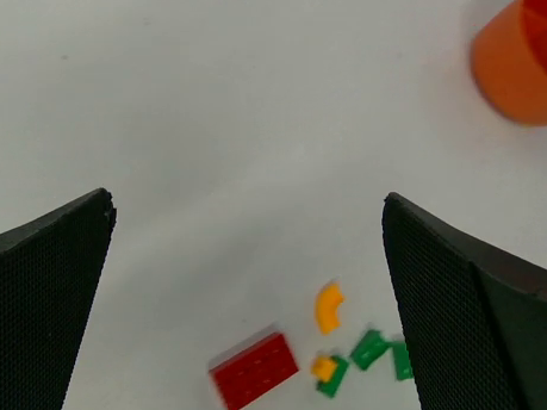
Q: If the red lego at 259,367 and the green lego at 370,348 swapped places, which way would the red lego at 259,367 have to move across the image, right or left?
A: right
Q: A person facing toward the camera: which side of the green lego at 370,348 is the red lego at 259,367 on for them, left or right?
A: right
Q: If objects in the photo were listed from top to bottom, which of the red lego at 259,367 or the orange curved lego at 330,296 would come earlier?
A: the orange curved lego
